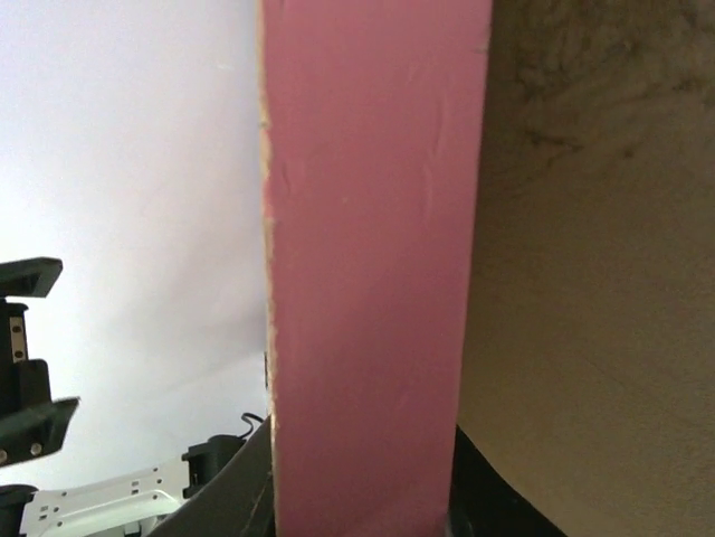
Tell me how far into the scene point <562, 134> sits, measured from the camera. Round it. approx. 6 inches
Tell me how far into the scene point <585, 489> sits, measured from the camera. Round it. approx. 6 inches
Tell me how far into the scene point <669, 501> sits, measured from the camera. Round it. approx. 5 inches
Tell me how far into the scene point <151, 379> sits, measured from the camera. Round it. approx. 34 inches
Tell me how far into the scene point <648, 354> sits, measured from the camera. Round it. approx. 5 inches
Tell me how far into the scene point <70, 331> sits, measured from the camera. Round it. approx. 31 inches
